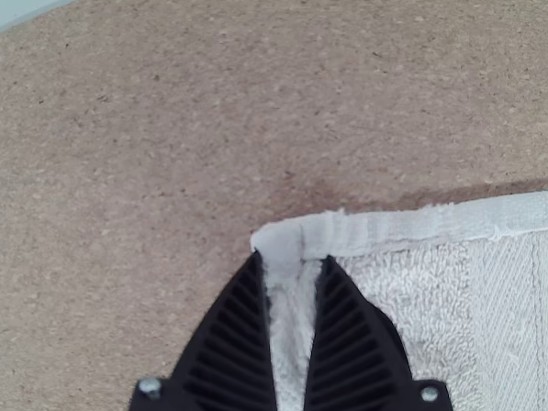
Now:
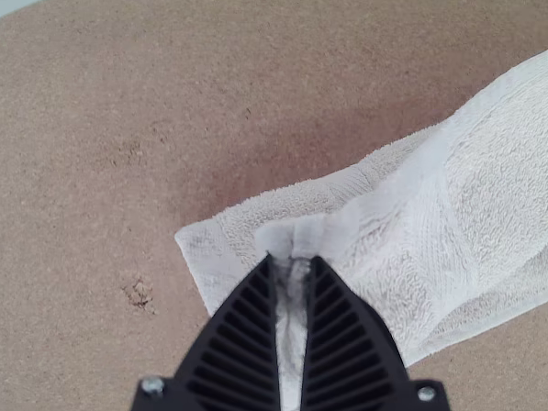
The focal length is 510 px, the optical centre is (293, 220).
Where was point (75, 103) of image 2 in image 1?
[96, 302]
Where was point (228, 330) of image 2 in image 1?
on the gripper
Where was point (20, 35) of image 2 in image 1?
out of view
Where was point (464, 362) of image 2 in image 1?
out of view
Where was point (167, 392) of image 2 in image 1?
on the gripper
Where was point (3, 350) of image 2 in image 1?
out of view
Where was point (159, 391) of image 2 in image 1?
on the gripper
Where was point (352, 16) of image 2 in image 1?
out of view
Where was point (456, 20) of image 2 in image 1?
out of view
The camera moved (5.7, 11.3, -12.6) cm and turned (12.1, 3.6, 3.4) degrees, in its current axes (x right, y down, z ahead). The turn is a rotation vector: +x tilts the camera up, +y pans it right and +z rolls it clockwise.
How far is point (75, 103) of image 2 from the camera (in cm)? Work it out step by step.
In image 1: (96, 302)
Lens distortion: too large to triangulate
Estimated depth ≈ 23.9 cm
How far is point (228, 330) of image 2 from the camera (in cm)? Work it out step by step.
In image 1: it moves with the camera, so can't triangulate
Estimated depth ≈ 9.8 cm
